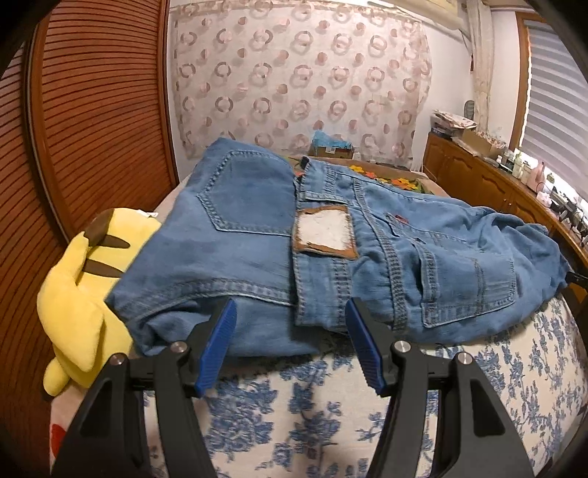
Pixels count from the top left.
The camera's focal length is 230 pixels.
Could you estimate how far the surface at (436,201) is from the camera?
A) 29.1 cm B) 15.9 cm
A
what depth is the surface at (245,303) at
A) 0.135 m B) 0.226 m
A
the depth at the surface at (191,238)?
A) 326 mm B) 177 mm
B
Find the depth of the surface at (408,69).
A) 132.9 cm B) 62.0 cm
A
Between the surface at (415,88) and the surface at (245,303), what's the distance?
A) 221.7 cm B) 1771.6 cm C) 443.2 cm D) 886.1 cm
A
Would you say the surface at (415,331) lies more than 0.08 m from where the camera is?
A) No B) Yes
B
